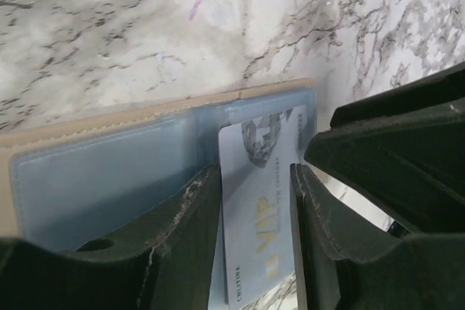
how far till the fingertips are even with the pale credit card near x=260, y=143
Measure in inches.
Around 0.9 in forward.
